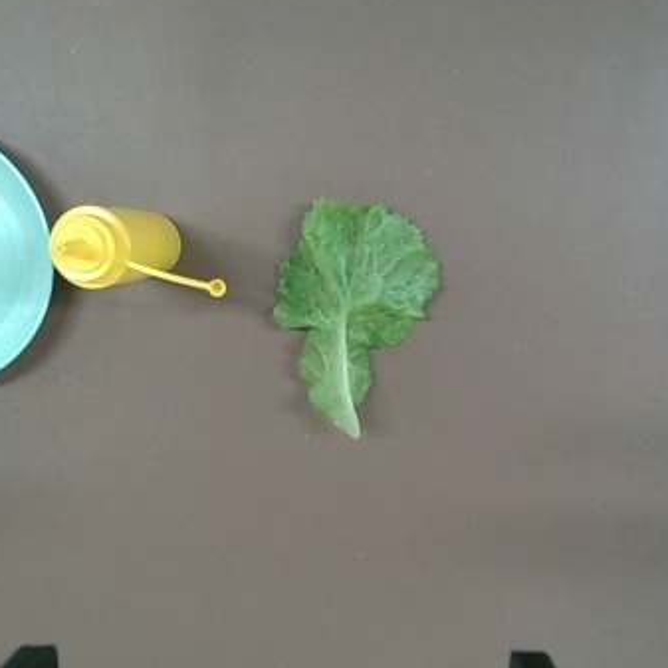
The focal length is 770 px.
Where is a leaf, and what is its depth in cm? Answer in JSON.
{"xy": [361, 272], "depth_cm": 56.6}
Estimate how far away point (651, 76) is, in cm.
54.9
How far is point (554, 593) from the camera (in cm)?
63.2
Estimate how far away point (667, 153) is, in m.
0.560
